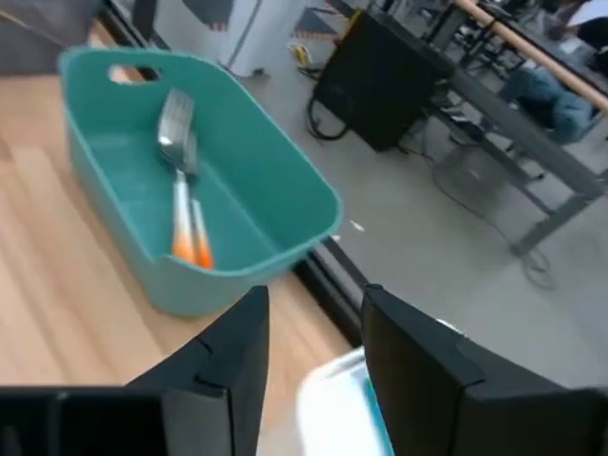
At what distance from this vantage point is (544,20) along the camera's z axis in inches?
96.22

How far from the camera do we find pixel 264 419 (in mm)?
252

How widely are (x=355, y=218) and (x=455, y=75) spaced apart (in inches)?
42.30

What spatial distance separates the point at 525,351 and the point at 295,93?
5.860ft

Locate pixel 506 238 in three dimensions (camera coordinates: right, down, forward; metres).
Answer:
(1.176, 0.063, 2.451)

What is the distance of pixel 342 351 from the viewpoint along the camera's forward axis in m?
0.316

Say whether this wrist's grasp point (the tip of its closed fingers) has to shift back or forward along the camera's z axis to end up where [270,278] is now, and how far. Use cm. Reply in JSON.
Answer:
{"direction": "forward", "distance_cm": 17.1}

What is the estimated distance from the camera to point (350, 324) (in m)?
0.321

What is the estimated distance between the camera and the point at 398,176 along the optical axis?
7.647ft

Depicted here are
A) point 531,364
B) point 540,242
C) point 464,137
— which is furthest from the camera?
point 464,137

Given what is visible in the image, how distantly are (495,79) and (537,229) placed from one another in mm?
981

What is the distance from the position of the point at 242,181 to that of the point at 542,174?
3396 mm

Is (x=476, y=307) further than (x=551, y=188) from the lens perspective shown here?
No

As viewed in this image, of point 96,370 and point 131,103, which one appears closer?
point 96,370

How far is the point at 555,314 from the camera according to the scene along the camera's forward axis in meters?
2.145

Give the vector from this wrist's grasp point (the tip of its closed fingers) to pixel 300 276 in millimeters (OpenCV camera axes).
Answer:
(-8, 22, 234)

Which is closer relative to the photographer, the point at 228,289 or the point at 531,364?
the point at 228,289

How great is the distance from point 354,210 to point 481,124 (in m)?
1.457

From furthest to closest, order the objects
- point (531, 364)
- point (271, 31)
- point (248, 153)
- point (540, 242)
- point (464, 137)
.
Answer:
point (464, 137)
point (540, 242)
point (271, 31)
point (531, 364)
point (248, 153)

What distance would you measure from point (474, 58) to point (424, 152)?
607 millimetres

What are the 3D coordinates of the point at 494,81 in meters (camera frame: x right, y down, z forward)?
(1.167, -0.899, 2.573)

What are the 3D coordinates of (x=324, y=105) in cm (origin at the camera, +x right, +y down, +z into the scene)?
(11.7, -70.5, 237.8)

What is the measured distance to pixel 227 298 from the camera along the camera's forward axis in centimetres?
26.0

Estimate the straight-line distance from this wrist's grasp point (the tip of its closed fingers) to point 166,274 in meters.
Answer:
0.143

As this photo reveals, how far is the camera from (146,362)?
24.1 cm

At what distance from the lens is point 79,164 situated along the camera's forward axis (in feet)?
0.918

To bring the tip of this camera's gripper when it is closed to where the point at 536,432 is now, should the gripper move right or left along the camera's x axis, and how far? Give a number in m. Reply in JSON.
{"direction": "right", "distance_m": 0.021}
